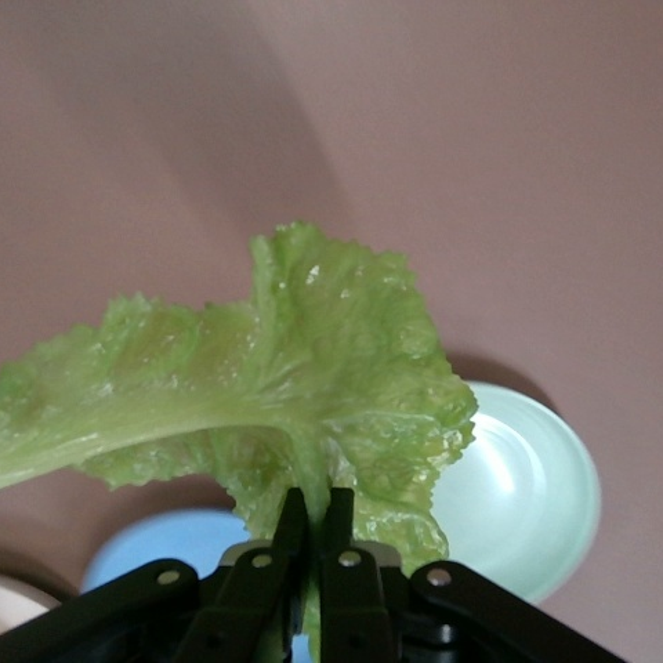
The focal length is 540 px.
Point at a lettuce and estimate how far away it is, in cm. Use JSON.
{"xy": [312, 386], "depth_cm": 14.7}
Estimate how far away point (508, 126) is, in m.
0.32
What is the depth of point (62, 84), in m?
0.31
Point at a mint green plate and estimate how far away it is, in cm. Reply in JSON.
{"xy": [518, 500], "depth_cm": 38.9}
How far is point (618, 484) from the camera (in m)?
0.40
